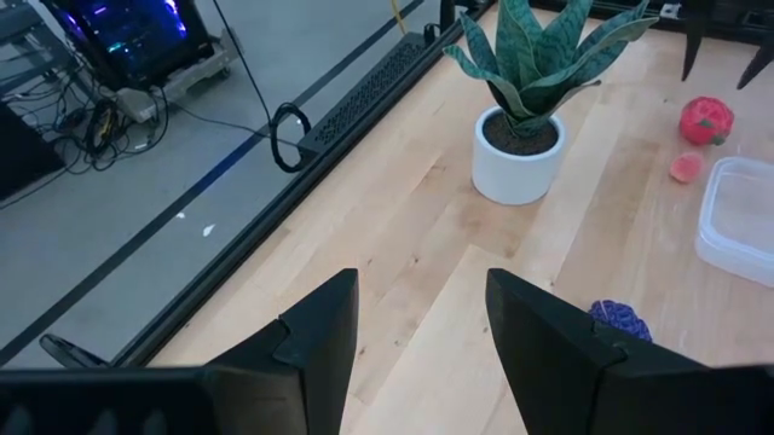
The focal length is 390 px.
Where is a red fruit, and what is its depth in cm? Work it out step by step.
Position in the image: (708, 115)
Edges: (706, 97), (706, 143)
Size in pixels = 143 - 97 = 46 px
True size: about 5.7 cm
Distance = focal length * true size / size in pixels = 390 * 5.7 / 46 = 48.3 cm
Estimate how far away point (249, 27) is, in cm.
265.4
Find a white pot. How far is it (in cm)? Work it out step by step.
Position in the image: (512, 177)
Edges: (473, 151), (559, 164)
Size in pixels = sqrt((559 - 473)^2 + (164 - 151)^2) = 87 px
True size: about 9.2 cm
Distance = focal length * true size / size in pixels = 390 * 9.2 / 87 = 41.2 cm
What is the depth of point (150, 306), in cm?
149.6
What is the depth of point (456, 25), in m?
0.665
